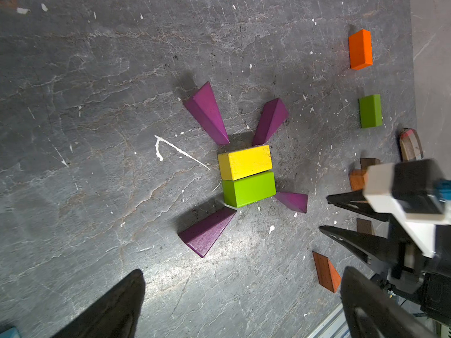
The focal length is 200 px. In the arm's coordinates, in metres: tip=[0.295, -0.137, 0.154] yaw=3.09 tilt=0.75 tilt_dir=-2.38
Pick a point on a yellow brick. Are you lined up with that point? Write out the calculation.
Yellow brick: at (242, 163)
Where the gripper would land if it went straight down: (172, 226)
Gap right in the picture ≈ 0.069 m
Gap up in the picture ≈ 0.064 m
Picture right, in the arm's axes = (cos(yaw), sin(yaw)) = (cos(3.09), sin(3.09)) = (-0.999, 0.052)
Picture up, in the arm's axes = (-sin(yaw), cos(yaw)) = (-0.052, -0.999)
Move = gap right × picture right + gap up × picture up = 0.069 × (-0.999, 0.052) + 0.064 × (-0.052, -0.999) = (-0.072, -0.060) m
Target = tip + move = (0.295, -0.137) + (-0.072, -0.060) = (0.223, -0.197) m
Length of the move = √((-0.072)² + (-0.060)²) = 0.094 m
Lined up (within 0.02 m)? 0.094 ≥ 0.02, so no
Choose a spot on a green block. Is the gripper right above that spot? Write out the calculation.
Green block: at (246, 190)
Where the gripper would land if it went straight down: (172, 226)
Gap right in the picture ≈ 0.075 m
Gap up in the picture ≈ 0.035 m
Picture right, in the arm's axes = (cos(yaw), sin(yaw)) = (cos(3.09), sin(3.09)) = (-0.999, 0.052)
Picture up, in the arm's axes = (-sin(yaw), cos(yaw)) = (-0.052, -0.999)
Move = gap right × picture right + gap up × picture up = 0.075 × (-0.999, 0.052) + 0.035 × (-0.052, -0.999) = (-0.077, -0.031) m
Target = tip + move = (0.295, -0.137) + (-0.077, -0.031) = (0.218, -0.168) m
Length of the move = √((-0.077)² + (-0.031)²) = 0.083 m
Lined up (within 0.02 m)? 0.083 ≥ 0.02, so no
